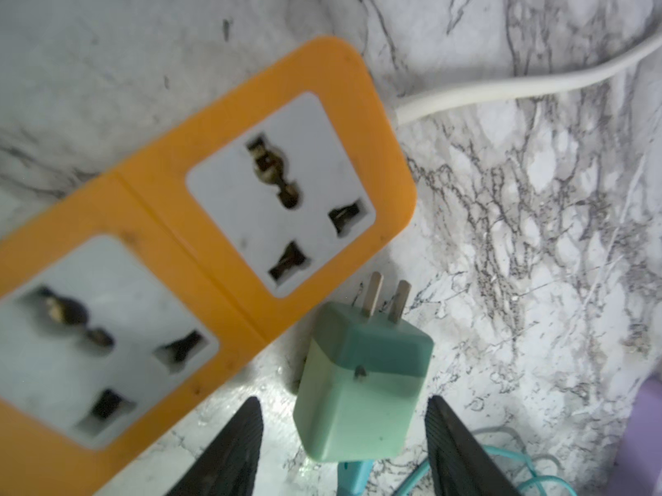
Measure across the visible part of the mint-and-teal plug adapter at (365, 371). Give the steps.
Physical size ≈ 4.3 cm
Edge pixels: (307, 356), (422, 386)
Apparent size = √((422 - 307)² + (386 - 356)²) = 119 px
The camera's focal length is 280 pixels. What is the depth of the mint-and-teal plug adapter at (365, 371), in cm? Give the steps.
Depth = focal length × physical size / apparent size = 280 × 4.3 / 119 = 10.1 cm
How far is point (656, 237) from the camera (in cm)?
20.7
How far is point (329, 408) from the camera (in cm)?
9.0
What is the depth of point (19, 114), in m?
0.06
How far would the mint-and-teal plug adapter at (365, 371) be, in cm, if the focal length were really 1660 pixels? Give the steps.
Depth = focal length × physical size / apparent size = 1660 × 4.3 / 119 = 60.0 cm
